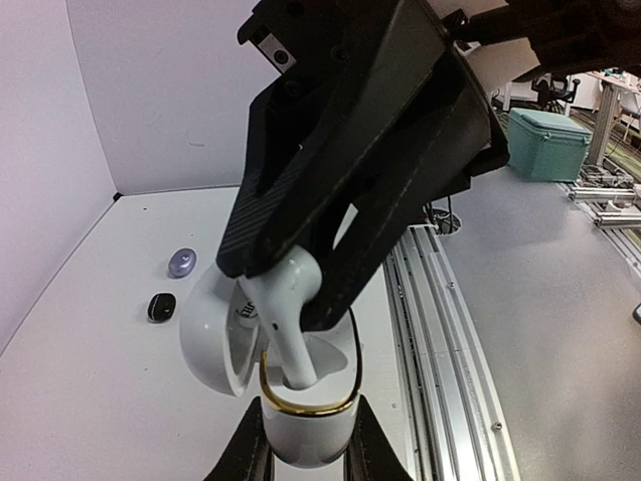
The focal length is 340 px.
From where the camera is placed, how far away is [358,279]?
0.07 m

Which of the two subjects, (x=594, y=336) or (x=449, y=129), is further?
(x=594, y=336)

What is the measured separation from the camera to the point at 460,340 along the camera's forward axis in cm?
44.0

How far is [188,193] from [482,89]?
0.87m

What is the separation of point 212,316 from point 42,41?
2.975 ft

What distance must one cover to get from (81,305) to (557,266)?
2.992 ft

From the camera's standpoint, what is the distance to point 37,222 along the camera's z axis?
22.93 inches

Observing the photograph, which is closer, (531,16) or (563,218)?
(531,16)

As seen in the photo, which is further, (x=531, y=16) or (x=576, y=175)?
(x=576, y=175)

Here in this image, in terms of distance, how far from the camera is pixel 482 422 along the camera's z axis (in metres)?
0.34

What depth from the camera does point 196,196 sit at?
846 mm

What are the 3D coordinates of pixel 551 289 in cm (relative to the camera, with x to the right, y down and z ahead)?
(40.2, 8.6, 49.7)

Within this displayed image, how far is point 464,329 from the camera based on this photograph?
17.84 inches

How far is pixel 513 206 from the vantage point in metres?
0.70

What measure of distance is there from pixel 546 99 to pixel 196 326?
470.4cm

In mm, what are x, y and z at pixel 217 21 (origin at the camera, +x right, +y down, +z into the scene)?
(-235, -507, 654)

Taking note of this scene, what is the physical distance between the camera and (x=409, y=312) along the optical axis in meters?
0.50

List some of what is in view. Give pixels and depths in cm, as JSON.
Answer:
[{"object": "white charging case", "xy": [300, 427], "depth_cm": 6.0}, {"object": "earbud", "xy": [285, 307], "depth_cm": 6.2}]
